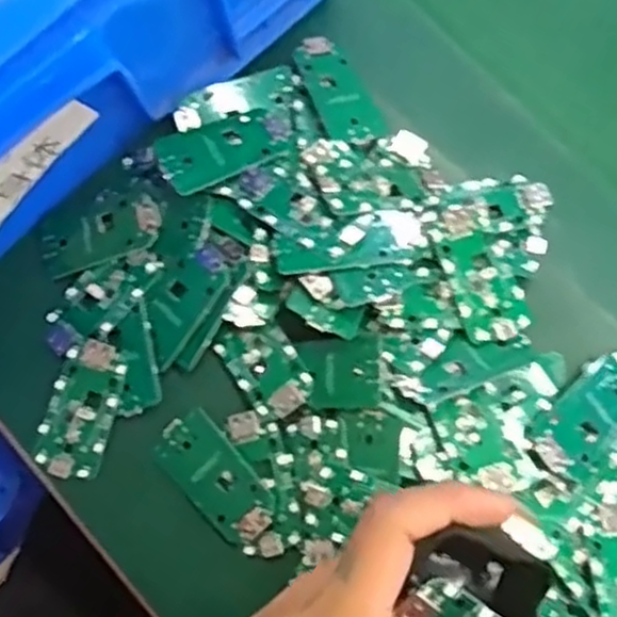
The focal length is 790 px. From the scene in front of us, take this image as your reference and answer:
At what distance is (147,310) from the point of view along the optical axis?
376 millimetres

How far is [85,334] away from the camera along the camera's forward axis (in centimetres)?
37.9

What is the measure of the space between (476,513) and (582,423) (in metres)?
0.116

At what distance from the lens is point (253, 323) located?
37.3 cm

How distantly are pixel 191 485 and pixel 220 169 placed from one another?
0.483 ft

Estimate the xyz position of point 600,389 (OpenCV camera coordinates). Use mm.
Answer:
(131, 36, 351)

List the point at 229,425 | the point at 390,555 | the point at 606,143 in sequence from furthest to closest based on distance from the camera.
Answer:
the point at 606,143
the point at 229,425
the point at 390,555

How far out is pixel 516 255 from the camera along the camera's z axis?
1.217 ft

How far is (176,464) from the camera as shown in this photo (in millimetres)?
370

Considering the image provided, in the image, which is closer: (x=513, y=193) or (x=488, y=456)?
(x=488, y=456)

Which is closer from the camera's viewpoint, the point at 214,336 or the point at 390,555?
the point at 390,555

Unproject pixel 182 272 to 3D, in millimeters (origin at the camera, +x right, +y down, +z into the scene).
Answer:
(-59, -17, 374)

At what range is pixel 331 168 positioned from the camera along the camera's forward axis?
0.368 meters

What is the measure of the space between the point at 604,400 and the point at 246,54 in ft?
0.788

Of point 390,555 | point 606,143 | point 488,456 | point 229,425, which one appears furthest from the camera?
point 606,143

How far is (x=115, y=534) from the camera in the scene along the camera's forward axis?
373 mm

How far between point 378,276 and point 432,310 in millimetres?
33

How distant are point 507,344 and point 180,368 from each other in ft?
0.499

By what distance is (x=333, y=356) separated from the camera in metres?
0.358

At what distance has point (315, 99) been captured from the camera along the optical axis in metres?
0.390

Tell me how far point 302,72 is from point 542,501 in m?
0.234

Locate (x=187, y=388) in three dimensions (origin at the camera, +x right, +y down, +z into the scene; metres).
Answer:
(-0.057, 0.038, 0.373)
